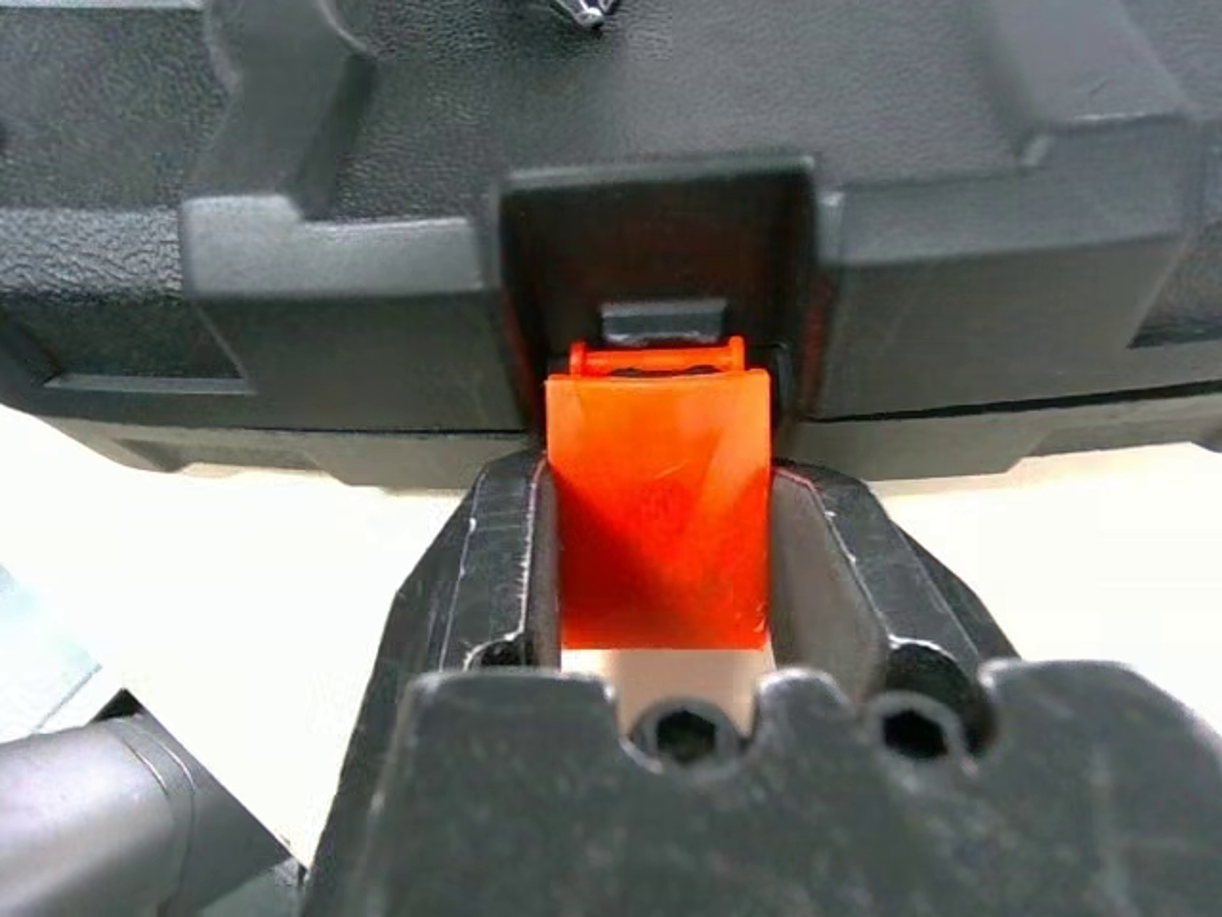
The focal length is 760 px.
The estimated length of the orange latch @ 659,434 is 4 cm.
distance from the black tool case @ 316,234 to the orange latch @ 659,434 is roughly 4 cm
